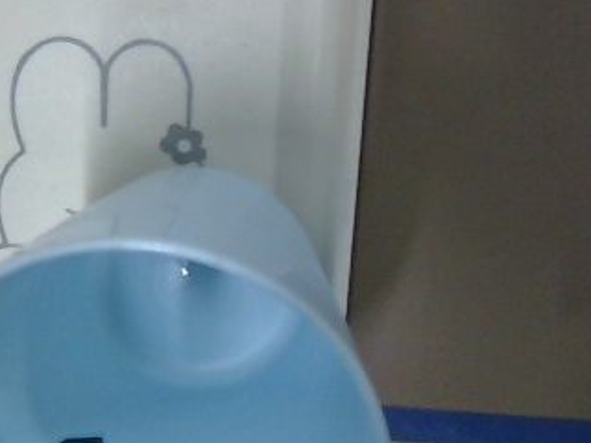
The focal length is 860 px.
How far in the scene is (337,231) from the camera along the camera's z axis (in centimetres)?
19.9

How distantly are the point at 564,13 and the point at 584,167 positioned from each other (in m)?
0.037

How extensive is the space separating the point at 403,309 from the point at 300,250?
49 millimetres

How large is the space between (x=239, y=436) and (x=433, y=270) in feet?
0.202

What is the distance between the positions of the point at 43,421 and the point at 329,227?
0.075 meters

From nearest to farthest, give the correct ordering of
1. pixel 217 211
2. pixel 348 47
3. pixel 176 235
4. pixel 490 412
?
pixel 176 235 → pixel 217 211 → pixel 348 47 → pixel 490 412

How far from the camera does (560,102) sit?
0.197m

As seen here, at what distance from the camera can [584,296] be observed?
8.36 inches

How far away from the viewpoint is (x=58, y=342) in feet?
0.607

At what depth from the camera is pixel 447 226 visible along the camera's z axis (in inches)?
8.16

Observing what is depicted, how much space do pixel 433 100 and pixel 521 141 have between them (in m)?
0.023

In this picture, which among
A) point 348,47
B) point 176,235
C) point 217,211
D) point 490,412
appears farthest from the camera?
point 490,412

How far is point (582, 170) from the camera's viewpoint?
0.202 m

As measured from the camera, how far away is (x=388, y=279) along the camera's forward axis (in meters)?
0.212

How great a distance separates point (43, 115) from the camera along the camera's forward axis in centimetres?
19.7

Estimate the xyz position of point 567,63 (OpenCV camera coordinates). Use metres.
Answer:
(0.062, -0.036, 0.194)

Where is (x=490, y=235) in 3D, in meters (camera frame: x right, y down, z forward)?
(0.047, 0.003, 0.208)

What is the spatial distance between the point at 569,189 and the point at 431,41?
0.049 meters

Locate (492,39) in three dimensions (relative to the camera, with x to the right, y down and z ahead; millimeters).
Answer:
(45, -41, 193)

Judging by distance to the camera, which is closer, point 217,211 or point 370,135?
point 217,211

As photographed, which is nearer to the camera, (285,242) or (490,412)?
(285,242)

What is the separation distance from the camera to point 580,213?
0.206 meters

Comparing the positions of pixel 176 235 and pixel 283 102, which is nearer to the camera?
pixel 176 235
